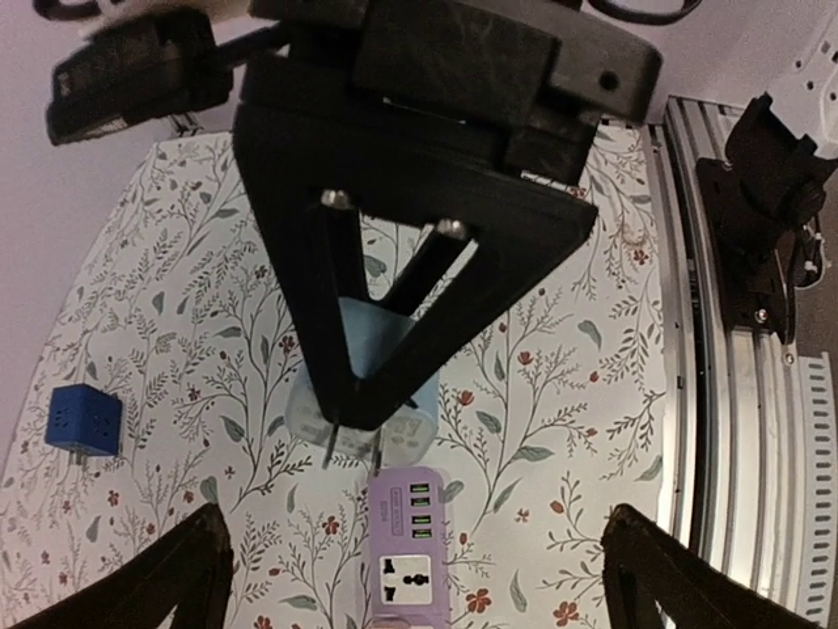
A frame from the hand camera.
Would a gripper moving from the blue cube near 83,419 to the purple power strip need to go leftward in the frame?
no
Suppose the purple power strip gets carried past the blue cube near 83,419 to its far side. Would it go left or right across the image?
left
